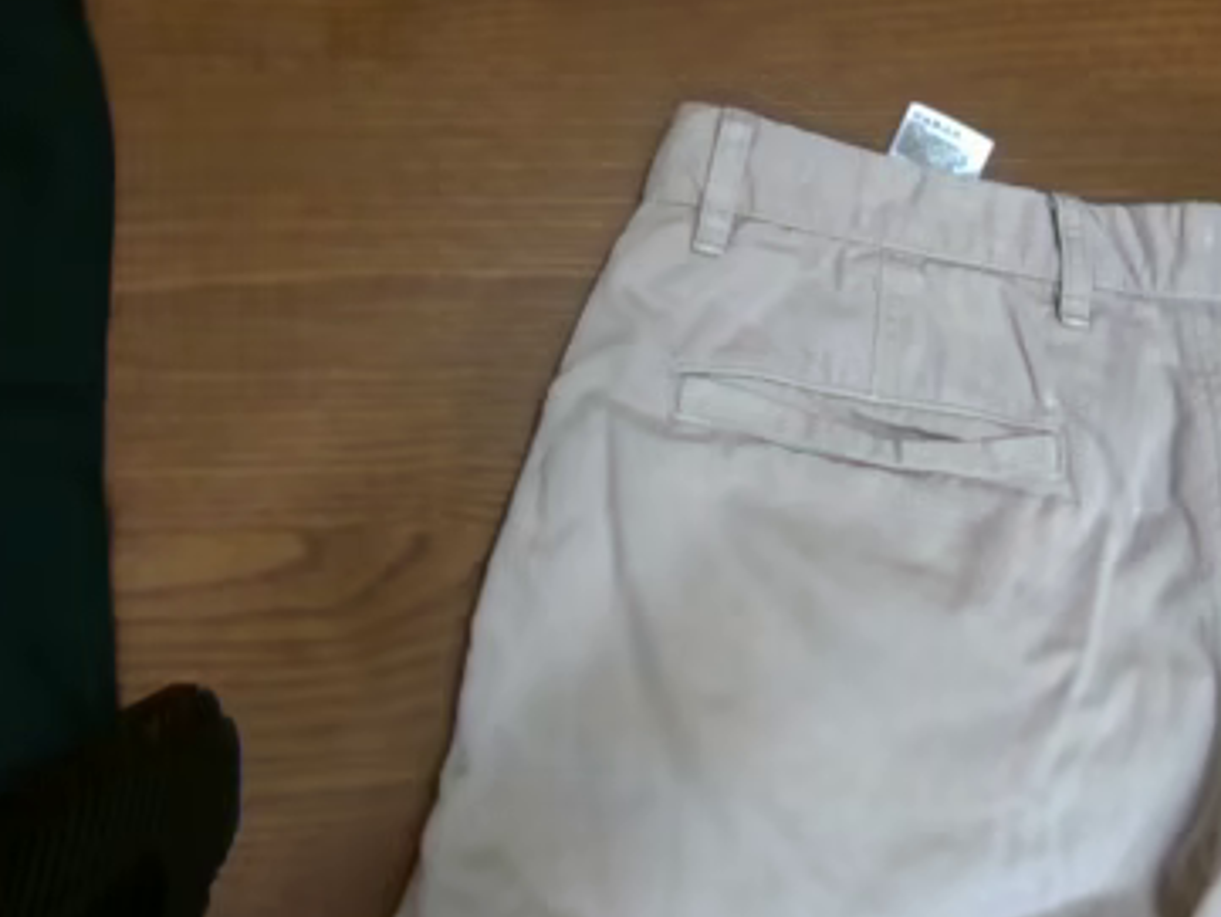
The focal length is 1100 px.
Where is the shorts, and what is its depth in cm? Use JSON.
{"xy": [1040, 488], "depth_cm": 41.0}
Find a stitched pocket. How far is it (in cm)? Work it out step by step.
Location: (881, 431)
Edges: (674, 396), (1064, 463)
Span in the image = sqrt((1064 - 674)^2 + (463 - 396)^2) = 396 px
True span ≈ 14.8 cm
Distance = focal length * true span / span in the image = 1100 * 14.8 / 396 = 41.1 cm
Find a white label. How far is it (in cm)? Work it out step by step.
Location: (935, 140)
Edges: (900, 125), (982, 166)
Span in the image = sqrt((982 - 900)^2 + (166 - 125)^2) = 92 px
True span ≈ 3.6 cm
Distance = focal length * true span / span in the image = 1100 * 3.6 / 92 = 43.0 cm
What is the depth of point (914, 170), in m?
0.429
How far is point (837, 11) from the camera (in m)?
0.438
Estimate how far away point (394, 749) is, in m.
0.361
